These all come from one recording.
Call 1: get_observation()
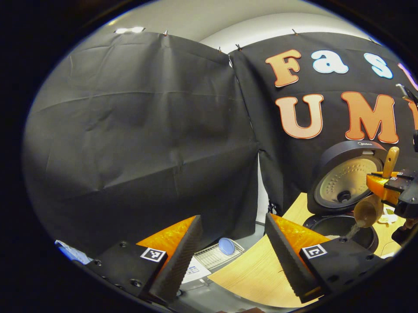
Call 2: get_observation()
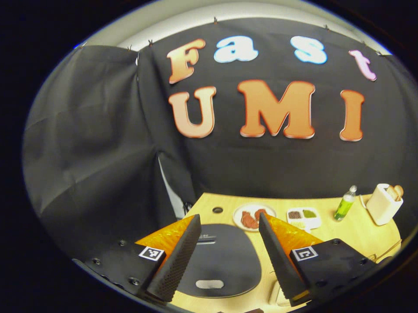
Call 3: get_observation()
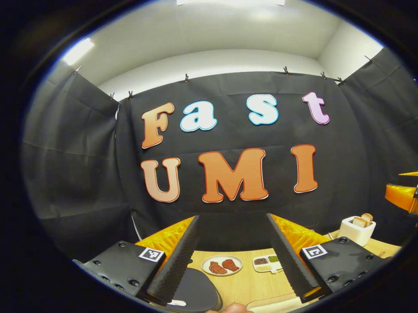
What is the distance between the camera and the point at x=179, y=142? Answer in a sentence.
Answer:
The point at x=179, y=142 appears at a camera distance of 0.827 m.
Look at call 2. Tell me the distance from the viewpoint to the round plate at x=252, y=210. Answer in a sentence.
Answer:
The distance from the camera to the round plate at x=252, y=210 comes out to 0.563 m.
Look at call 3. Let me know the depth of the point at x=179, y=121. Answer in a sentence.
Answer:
The point at x=179, y=121 is at a depth of 0.856 m.
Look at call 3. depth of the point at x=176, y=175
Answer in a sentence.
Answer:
From where the picture was taken, the point at x=176, y=175 is about 0.799 m away.
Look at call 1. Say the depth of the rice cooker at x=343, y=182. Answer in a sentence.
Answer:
The camera is separated from the rice cooker at x=343, y=182 by 0.218 m.
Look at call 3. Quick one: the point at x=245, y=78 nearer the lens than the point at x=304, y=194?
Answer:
Nope.
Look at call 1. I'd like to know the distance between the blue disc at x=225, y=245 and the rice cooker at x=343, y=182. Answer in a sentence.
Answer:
distance from the blue disc at x=225, y=245 to the rice cooker at x=343, y=182 is roughly 1.316 m
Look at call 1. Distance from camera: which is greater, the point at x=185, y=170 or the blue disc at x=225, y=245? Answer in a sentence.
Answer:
Comparing how far the point at x=185, y=170 and the blue disc at x=225, y=245 are from the camera, the farther is the blue disc at x=225, y=245.
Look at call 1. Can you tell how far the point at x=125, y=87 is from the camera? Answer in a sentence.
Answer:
From where the picture was taken, the point at x=125, y=87 is about 0.429 m away.
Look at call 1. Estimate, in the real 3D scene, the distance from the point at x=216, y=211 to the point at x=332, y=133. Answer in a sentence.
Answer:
Measured in 3D, the distance from the point at x=216, y=211 to the point at x=332, y=133 is 0.896 m.
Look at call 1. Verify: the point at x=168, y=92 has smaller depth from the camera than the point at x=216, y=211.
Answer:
Yep.
